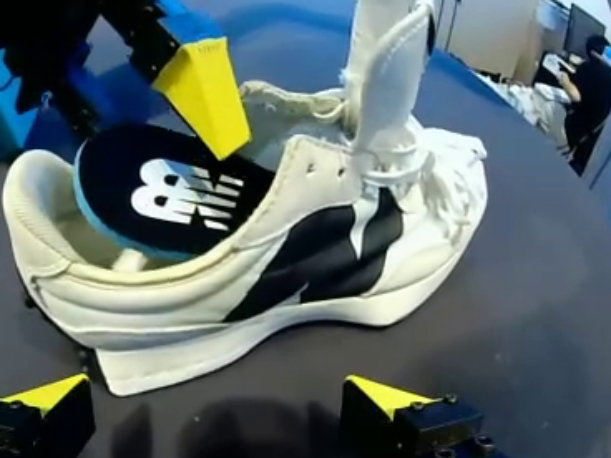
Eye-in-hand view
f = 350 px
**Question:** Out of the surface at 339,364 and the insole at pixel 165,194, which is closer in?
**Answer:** The insole at pixel 165,194.

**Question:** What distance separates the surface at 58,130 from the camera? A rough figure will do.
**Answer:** 30cm.

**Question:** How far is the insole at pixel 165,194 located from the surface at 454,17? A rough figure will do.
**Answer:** 265cm.

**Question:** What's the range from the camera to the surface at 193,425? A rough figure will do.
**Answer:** 15cm.

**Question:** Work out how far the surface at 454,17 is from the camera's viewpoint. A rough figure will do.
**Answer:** 200cm.

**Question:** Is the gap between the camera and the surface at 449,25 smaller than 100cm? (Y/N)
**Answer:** N.

